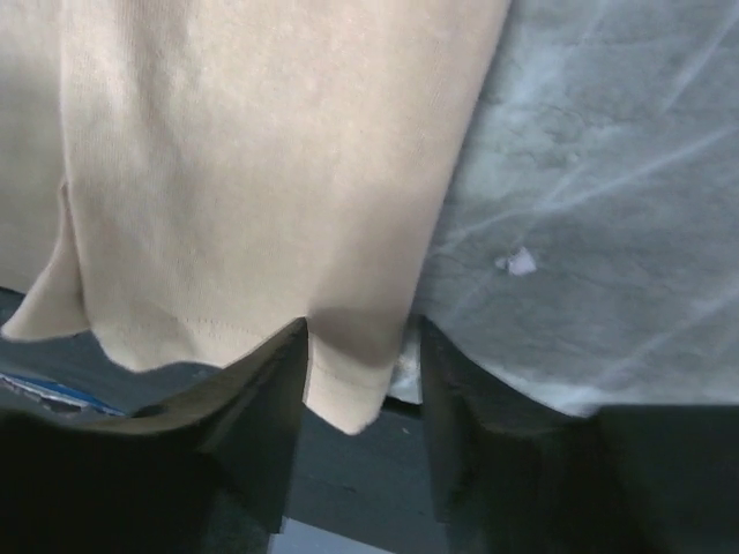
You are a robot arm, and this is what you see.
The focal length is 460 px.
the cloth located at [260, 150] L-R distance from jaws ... Left 2.9 cm.
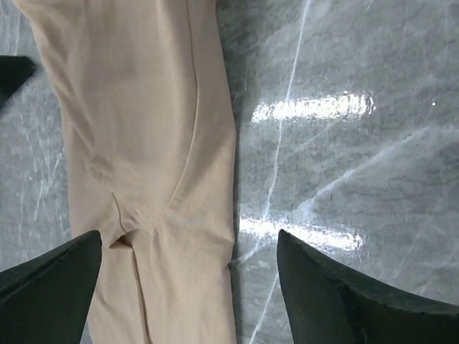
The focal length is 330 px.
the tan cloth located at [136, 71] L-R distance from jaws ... Left 4.8 cm.
